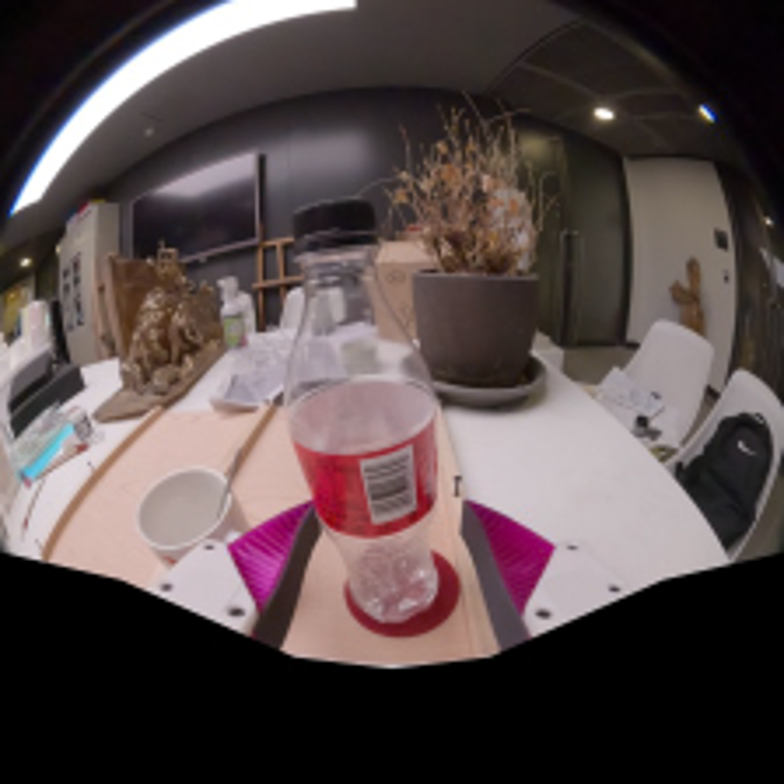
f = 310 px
**With the camera held level facing south, which way from centre lies the cup, west or east?**
east

**Looking at a transparency of this image from its reverse side, is the cup to the right or left?**
right

